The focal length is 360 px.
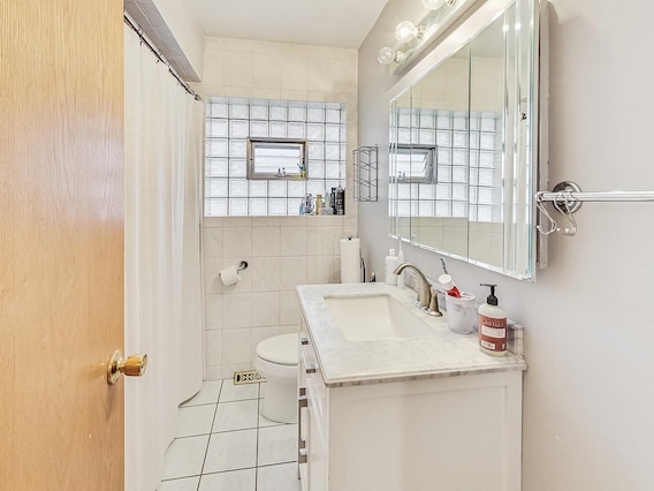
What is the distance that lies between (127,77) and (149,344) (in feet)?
3.58

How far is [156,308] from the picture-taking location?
1.68 metres

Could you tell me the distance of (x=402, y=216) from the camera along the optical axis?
1.84m

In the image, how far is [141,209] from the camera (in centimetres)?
150

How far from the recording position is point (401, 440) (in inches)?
35.6

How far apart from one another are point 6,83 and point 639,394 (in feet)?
3.69

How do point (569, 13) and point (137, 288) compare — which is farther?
point (137, 288)

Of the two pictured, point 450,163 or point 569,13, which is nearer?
point 569,13

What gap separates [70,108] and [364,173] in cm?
203

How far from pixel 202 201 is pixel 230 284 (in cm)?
61

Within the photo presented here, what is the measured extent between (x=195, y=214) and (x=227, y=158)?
21.8 inches

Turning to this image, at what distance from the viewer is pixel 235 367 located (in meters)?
2.63

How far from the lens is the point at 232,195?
8.83 ft

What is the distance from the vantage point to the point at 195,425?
6.81ft

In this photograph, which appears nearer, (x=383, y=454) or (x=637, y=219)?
(x=637, y=219)

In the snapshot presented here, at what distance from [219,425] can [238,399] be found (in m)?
0.28

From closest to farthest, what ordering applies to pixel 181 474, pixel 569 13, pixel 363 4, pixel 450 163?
1. pixel 569 13
2. pixel 450 163
3. pixel 181 474
4. pixel 363 4

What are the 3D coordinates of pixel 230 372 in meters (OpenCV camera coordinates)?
(-0.70, 0.93, 2.62)

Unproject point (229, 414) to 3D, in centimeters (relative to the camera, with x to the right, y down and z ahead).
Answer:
(-59, 103, 219)

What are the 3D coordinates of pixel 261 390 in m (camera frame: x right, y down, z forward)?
(-0.44, 0.99, 2.45)

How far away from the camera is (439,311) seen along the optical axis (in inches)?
53.7

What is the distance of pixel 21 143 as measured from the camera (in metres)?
0.45

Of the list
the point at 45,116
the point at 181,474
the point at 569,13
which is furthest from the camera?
the point at 181,474
